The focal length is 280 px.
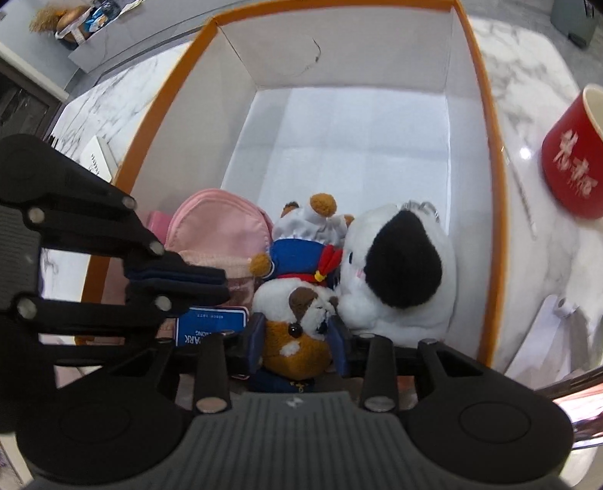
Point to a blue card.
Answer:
(211, 327)

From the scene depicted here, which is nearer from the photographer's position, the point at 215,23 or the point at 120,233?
the point at 120,233

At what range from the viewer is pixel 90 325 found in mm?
80

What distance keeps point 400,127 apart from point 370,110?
0.034 meters

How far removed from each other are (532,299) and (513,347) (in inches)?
1.55

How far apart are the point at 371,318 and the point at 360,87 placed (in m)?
0.233

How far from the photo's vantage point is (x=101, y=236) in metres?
0.101

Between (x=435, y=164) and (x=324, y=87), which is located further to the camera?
(x=324, y=87)

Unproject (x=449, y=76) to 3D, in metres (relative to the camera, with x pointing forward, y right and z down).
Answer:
(0.197, 0.132, -0.151)

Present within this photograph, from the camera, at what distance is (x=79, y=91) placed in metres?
1.550

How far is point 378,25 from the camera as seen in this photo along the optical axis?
7.15 inches

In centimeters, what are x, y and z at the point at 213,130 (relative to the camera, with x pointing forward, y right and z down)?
(23.8, -8.0, -10.5)

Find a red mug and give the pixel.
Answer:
(572,164)

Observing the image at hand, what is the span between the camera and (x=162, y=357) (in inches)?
2.82

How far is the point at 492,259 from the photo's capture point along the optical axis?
0.319 ft

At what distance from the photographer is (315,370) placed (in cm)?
13.0

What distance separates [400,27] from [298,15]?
8.6 cm

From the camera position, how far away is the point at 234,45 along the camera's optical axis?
22.7 cm

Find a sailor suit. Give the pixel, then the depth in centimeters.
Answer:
(297, 310), 13.4 centimeters

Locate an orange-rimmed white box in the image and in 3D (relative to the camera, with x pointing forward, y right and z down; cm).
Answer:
(488, 149), at (10.9, 8.8, -4.5)

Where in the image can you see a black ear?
[397,271]

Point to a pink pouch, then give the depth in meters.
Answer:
(221,222), 0.176 meters

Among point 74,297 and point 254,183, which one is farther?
point 74,297
